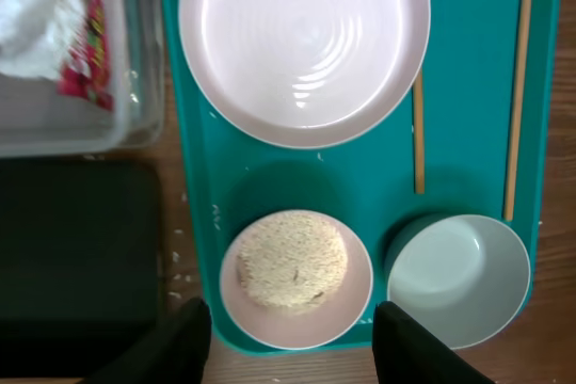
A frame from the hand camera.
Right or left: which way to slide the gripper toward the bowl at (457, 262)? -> right
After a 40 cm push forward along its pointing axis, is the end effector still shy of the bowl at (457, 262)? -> Nope.
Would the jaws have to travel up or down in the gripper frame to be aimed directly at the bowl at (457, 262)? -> Down.
